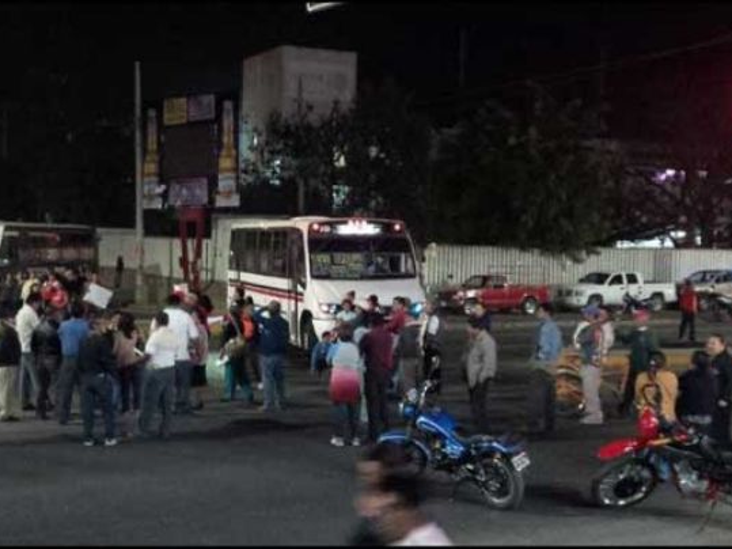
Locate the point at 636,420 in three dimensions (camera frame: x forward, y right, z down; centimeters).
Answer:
(1467, 367, 198)

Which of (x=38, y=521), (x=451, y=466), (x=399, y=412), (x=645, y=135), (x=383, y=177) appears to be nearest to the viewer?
(x=38, y=521)

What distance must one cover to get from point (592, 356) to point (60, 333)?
22.6 feet

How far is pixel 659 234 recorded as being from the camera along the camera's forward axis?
5218 centimetres

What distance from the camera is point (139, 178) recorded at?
36.0m

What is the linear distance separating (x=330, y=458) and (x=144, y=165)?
99.6 feet

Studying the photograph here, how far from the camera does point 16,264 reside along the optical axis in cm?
2905

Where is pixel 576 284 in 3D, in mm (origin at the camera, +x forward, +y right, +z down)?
(40745, 7952, 385)

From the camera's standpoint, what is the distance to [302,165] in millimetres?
36566

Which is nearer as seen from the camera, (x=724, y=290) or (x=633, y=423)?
(x=633, y=423)

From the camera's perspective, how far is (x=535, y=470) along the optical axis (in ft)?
35.9

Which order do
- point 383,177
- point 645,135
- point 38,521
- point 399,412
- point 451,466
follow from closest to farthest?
point 38,521 < point 451,466 < point 399,412 < point 383,177 < point 645,135

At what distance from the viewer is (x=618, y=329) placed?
29369 mm

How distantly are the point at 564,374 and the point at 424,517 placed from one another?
477 inches

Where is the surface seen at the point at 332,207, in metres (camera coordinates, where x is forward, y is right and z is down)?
(37.02, -1.17, -2.32)

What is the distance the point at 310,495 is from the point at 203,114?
31970mm

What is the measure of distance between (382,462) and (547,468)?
24.5ft

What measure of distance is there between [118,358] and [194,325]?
3.79 ft

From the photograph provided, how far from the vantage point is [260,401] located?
15417mm

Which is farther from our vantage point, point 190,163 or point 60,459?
point 190,163

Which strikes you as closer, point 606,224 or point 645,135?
point 606,224

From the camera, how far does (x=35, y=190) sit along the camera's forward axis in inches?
1833

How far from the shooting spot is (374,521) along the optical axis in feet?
13.2
